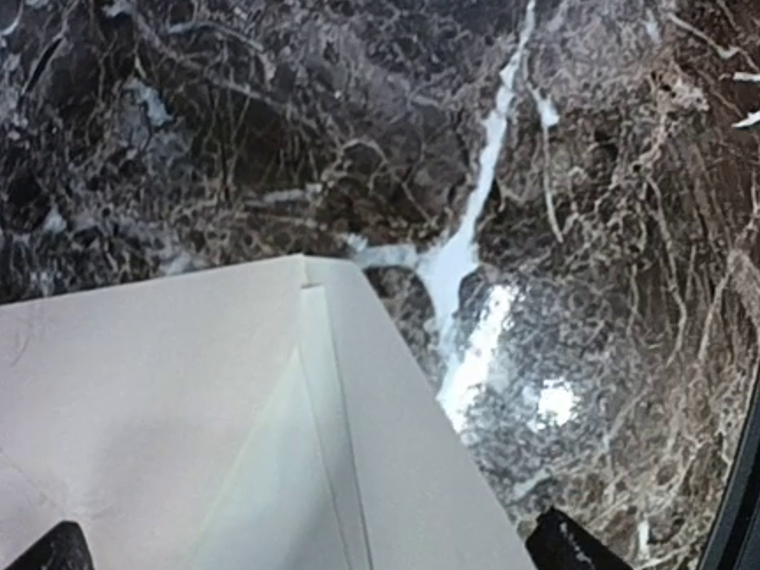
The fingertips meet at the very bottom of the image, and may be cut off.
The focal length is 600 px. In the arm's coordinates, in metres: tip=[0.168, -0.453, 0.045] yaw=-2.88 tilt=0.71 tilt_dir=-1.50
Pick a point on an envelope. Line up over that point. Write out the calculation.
Envelope: at (236, 426)
Spot straight below the gripper: (288, 521)
Error right in the image ≈ -0.012 m
Error up in the image ≈ 0.022 m
Image right, in the arm's axes = (cos(yaw), sin(yaw)) = (cos(-2.88), sin(-2.88)) = (-0.966, -0.259)
Image up, in the arm's axes = (-sin(yaw), cos(yaw)) = (0.259, -0.966)
Move = error right * image right + error up * image up = -0.012 * (-0.966, -0.259) + 0.022 * (0.259, -0.966) = (0.017, -0.018) m
Goal = tip + move = (0.168, -0.453) + (0.017, -0.018) = (0.185, -0.471) m
Distance to move = sqrt(0.017^2 + (-0.018)^2) = 0.025 m
Already lined up (within 0.02 m)? 0.025 >= 0.02, so no
